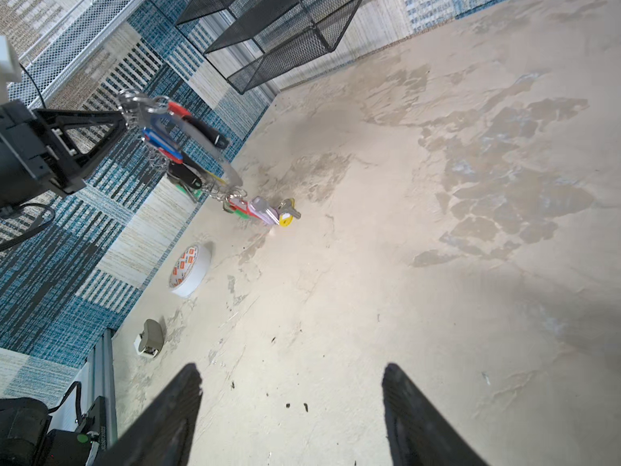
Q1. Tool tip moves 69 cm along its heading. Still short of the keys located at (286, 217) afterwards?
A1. no

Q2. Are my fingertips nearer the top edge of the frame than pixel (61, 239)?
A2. no

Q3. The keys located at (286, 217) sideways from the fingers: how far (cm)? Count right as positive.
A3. -0.3

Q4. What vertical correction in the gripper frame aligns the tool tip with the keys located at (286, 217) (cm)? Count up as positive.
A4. -8.5

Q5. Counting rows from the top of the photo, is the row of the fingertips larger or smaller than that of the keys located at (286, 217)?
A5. larger

